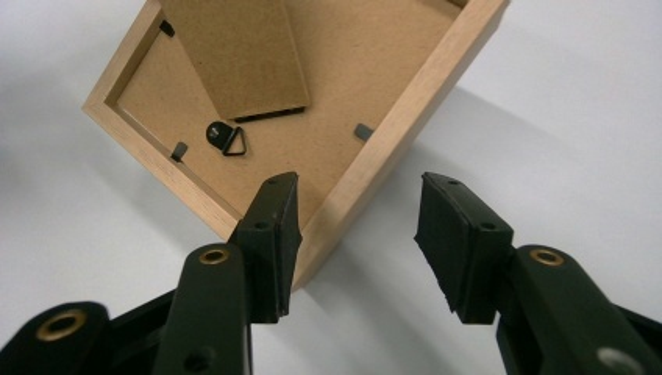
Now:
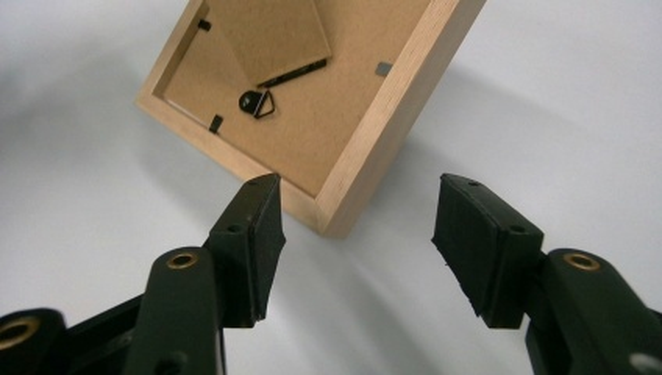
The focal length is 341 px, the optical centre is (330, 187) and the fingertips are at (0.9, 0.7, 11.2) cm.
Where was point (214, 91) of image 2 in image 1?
[178, 112]
